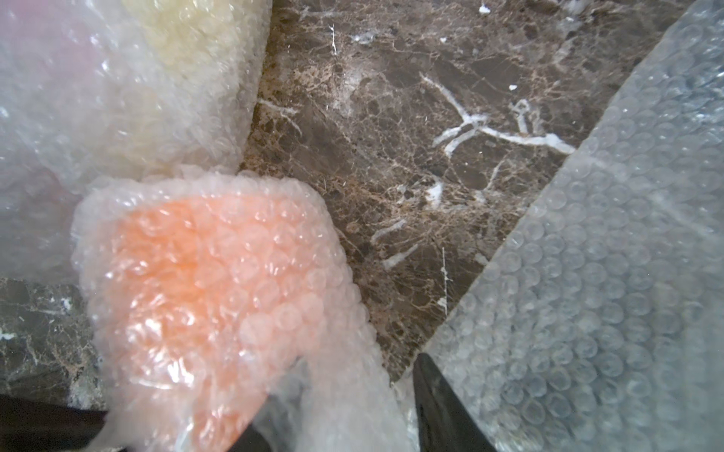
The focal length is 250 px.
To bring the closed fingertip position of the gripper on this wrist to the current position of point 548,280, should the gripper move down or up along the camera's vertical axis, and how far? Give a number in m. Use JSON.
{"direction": "up", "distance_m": 0.024}

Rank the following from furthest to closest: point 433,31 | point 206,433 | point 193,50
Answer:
point 433,31 → point 193,50 → point 206,433

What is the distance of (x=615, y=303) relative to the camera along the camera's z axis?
121mm

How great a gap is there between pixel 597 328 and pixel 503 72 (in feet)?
0.461

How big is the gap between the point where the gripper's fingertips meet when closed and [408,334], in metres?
0.054

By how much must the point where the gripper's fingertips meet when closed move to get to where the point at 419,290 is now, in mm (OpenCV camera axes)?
(33, -15, 49)

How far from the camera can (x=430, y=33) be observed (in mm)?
172

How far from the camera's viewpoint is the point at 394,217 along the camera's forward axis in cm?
15.5

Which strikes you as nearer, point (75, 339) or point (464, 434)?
point (464, 434)

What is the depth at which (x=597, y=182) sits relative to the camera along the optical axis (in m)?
0.133

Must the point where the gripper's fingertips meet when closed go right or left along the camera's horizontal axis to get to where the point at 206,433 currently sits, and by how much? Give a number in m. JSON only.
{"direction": "left", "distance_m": 0.051}

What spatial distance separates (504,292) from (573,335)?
3.4cm

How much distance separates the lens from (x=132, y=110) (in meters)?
0.107

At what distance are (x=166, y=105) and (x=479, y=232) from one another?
16.9cm

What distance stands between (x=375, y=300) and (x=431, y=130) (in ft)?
0.341

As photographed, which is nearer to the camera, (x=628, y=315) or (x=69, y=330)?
(x=628, y=315)

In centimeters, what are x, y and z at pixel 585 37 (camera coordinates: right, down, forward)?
(13.3, -10.4, 15.0)

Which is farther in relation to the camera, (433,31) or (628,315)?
(433,31)

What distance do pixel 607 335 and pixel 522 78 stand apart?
0.449 ft

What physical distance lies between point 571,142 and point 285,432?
18.3 cm

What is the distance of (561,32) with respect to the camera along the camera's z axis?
15.3 centimetres

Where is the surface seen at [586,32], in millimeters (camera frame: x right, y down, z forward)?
(135, -106, 150)

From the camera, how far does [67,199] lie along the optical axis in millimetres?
106

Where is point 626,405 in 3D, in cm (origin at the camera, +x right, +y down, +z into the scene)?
(11.8, 7.5, 11.2)

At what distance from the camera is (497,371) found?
0.126 m

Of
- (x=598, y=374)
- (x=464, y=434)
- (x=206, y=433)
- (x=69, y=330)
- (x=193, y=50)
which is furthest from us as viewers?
(x=69, y=330)

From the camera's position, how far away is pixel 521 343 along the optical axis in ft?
0.412
